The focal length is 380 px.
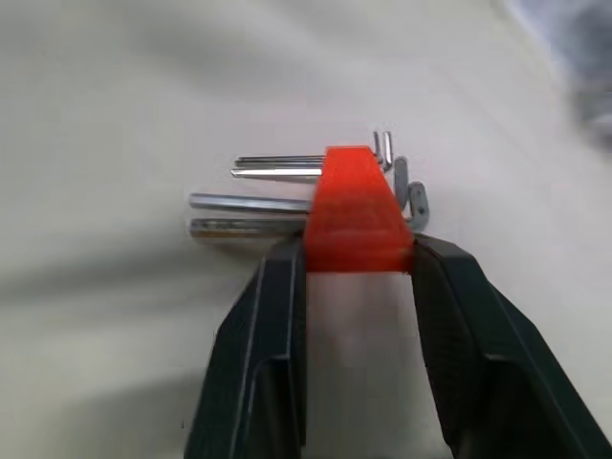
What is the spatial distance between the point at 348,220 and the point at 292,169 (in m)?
0.027

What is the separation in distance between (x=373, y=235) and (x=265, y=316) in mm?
37

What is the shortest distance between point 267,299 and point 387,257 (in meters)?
0.035

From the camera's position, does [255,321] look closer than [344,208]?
Yes

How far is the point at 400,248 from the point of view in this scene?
90 mm

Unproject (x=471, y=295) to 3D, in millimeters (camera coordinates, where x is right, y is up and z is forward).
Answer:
(30, -12, 67)

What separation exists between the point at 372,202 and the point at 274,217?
0.027 meters

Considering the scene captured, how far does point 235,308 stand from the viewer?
69mm

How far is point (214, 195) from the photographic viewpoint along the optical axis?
0.103 m

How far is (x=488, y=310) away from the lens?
6.5 cm

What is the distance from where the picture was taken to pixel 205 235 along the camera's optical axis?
3.93 inches

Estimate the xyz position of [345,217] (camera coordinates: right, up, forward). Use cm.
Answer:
(1.1, 0.3, 9.6)

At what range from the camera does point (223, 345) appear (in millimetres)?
63

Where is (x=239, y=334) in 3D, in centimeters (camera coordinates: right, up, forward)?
(-1.1, -1.8, 6.4)

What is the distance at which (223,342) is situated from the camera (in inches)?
2.49

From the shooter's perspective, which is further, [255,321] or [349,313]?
[349,313]

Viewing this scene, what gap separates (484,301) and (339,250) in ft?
0.115

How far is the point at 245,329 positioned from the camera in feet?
0.211

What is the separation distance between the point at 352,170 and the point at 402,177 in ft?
0.076

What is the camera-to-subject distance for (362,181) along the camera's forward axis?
0.107 meters

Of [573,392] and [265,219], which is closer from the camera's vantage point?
[573,392]
